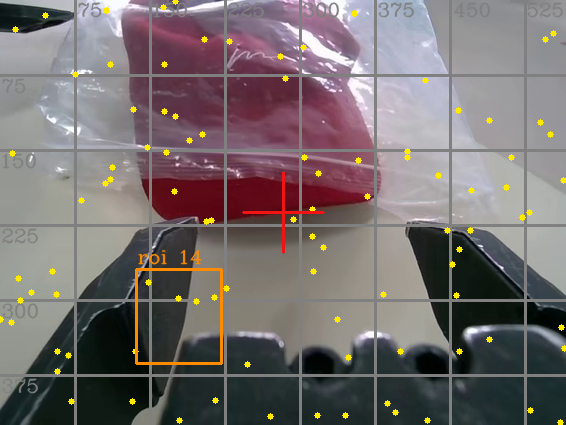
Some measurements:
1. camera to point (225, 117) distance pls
0.173 m.
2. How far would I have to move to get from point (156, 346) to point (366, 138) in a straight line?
0.147 m.
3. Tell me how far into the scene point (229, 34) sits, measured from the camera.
0.186 m.
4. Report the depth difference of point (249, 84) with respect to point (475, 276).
0.098 m.
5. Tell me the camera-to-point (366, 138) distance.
0.180 m.
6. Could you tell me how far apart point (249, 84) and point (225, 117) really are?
0.020 m.
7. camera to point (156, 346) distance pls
0.066 m.
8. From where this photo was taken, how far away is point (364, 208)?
0.183 m.
